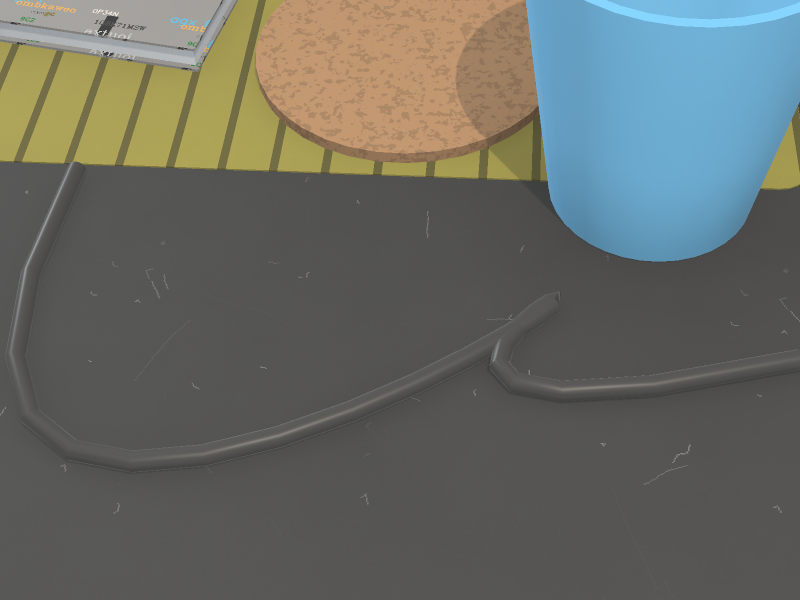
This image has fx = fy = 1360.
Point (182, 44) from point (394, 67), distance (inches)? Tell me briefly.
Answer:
About 2.7 inches apart.
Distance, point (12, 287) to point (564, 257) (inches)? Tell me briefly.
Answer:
Around 6.2 inches, point to point.
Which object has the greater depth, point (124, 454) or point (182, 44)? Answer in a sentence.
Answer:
It would be point (182, 44).
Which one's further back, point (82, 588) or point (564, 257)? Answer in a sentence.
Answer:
Point (564, 257) is more distant.
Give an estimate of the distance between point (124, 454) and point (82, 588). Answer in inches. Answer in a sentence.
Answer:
That's roughly 1.4 inches.
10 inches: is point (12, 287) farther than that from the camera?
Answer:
Yep
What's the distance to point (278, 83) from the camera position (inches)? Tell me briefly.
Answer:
Depth: 17.1 inches.
